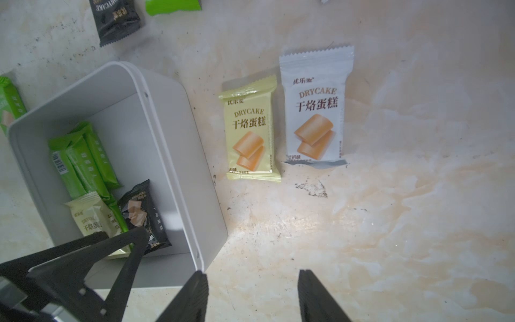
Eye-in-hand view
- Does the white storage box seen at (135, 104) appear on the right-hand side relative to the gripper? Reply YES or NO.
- NO.
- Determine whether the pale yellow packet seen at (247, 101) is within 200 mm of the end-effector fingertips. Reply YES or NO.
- YES.
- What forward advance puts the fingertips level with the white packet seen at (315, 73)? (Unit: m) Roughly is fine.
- That'd be 0.09 m.
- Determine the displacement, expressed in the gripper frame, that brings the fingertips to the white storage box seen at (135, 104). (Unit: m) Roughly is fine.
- You'd move 0.13 m left, 0.06 m up and 0.15 m forward.
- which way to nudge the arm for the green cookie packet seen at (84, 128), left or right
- That's left.
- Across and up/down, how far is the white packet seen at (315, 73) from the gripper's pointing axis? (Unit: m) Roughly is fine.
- In gripper coordinates, pointing the fingers straight at the white packet seen at (315, 73) calls for a shift of 0.05 m right and 0.09 m up.
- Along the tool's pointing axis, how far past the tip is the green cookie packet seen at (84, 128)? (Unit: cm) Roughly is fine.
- Looks like 14 cm.
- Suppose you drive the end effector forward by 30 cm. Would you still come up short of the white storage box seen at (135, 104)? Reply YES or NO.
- NO.
